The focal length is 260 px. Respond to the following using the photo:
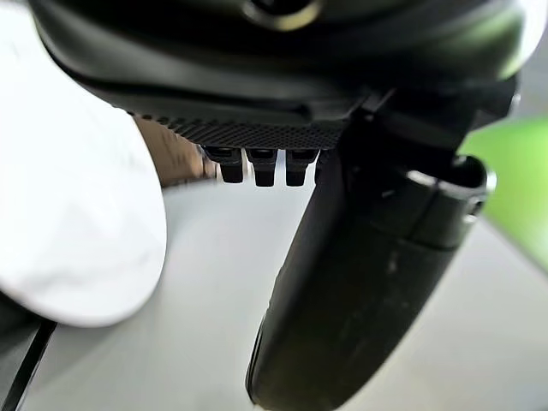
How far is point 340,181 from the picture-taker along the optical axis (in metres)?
0.047

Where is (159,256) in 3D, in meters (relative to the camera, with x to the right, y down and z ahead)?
(-0.410, 0.129, 0.843)

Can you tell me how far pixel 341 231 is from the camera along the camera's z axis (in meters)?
0.047

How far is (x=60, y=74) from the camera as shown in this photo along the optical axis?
565 mm

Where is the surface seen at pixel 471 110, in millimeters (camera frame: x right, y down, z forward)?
(35, -20, 48)

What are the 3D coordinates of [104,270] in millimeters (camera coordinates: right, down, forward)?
(-409, 121, 587)

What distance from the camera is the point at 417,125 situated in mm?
49

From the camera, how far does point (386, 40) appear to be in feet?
0.143

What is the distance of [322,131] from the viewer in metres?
0.069

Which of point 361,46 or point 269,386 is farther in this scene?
point 269,386

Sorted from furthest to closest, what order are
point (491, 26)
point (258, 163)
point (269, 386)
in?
point (258, 163) > point (269, 386) > point (491, 26)

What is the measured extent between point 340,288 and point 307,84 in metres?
0.040

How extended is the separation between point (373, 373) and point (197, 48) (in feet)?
0.248

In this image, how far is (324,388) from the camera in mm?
62

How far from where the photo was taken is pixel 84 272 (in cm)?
53.0

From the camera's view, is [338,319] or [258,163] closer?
[338,319]

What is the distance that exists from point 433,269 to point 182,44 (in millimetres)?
59

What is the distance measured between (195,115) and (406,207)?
0.165 feet

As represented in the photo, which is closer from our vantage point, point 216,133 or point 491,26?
point 491,26

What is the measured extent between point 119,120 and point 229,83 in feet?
3.047

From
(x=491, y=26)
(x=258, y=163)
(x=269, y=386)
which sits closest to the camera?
(x=491, y=26)

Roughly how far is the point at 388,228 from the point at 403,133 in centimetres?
1.9

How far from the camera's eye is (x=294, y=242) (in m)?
0.064
